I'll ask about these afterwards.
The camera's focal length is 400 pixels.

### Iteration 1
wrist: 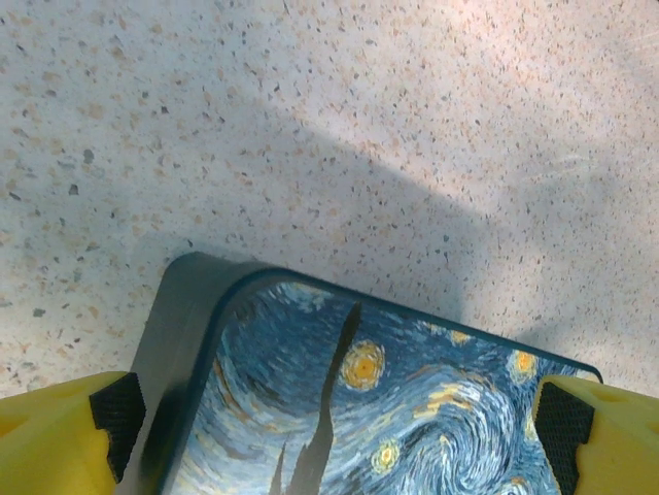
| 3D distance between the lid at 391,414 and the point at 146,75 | 0.134 metres |

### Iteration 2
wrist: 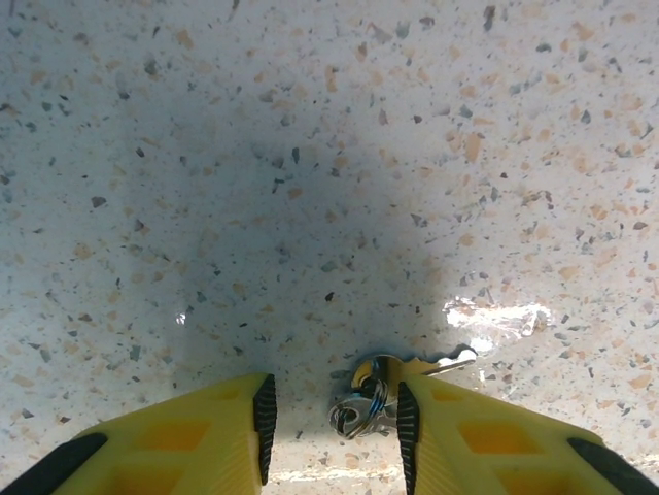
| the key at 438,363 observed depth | 0.095 metres |

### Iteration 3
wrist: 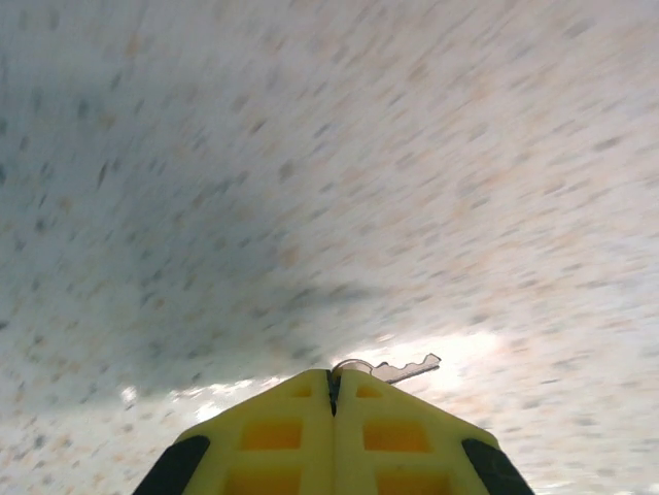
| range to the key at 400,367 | 0.127 metres |

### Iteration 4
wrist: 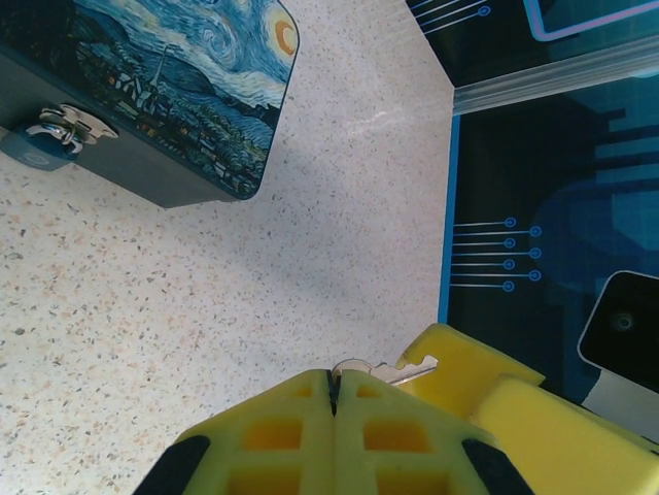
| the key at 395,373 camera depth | 0.126 metres |
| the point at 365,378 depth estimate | 0.084 metres |
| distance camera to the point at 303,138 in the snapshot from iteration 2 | 0.081 metres |
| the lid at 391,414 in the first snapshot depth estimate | 0.105 metres |
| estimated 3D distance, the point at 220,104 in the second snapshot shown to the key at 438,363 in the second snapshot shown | 0.075 metres |
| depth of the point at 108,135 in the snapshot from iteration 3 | 0.104 metres |
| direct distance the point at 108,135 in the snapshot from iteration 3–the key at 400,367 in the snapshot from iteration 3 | 0.107 metres |
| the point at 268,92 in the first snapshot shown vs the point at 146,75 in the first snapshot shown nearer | the point at 146,75 in the first snapshot shown |
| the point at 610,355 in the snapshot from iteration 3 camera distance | 0.140 metres |
